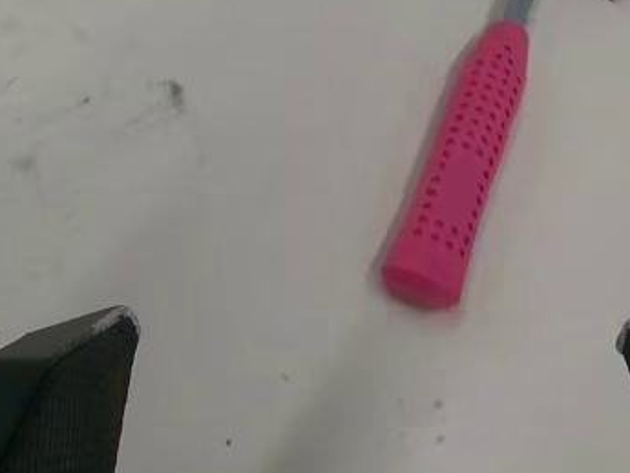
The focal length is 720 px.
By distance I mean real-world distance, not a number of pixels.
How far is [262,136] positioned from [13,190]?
6.6cm

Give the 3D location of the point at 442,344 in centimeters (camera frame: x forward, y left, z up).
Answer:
(18.9, -3.4, -2.9)

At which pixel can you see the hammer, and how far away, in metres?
[484,145], 0.207 metres

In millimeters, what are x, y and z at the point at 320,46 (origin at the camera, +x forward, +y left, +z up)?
(217, -2, 56)

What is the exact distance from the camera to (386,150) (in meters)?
0.21

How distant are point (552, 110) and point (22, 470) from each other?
0.20 m

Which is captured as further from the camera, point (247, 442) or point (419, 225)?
point (419, 225)

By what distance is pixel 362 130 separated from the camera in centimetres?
21.0

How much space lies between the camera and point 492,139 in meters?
0.21

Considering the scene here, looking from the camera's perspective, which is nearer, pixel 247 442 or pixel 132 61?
pixel 247 442

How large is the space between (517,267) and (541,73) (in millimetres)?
71

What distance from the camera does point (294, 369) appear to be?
0.18m

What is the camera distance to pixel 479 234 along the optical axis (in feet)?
0.67

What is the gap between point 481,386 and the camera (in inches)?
7.29

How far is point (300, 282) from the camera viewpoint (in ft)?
0.62

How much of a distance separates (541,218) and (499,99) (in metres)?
0.04

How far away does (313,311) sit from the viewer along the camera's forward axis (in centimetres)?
18.5
